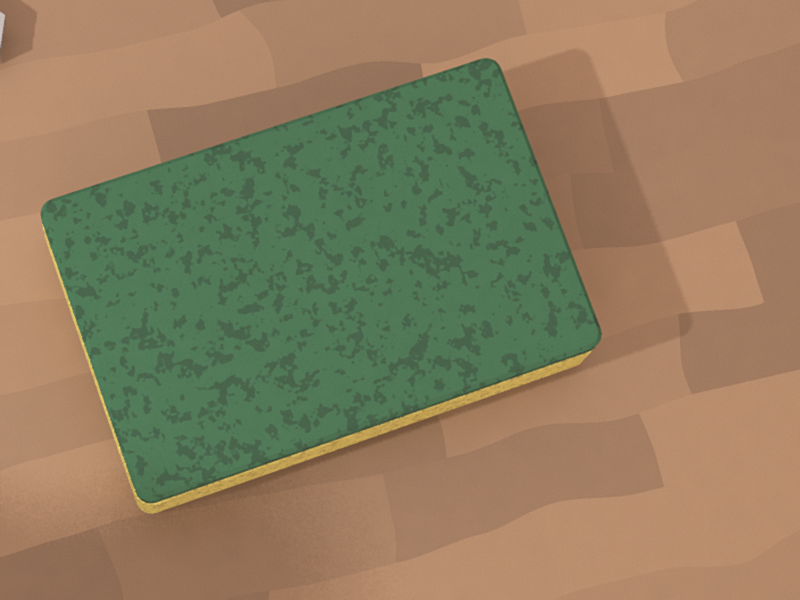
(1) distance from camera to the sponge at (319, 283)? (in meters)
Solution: 0.546
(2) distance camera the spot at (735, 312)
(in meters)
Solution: 0.580
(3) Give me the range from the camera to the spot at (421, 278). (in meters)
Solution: 0.549
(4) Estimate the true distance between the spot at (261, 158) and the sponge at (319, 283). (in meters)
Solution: 0.031
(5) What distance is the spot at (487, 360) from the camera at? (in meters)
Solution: 0.546
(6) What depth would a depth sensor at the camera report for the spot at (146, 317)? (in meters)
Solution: 0.541
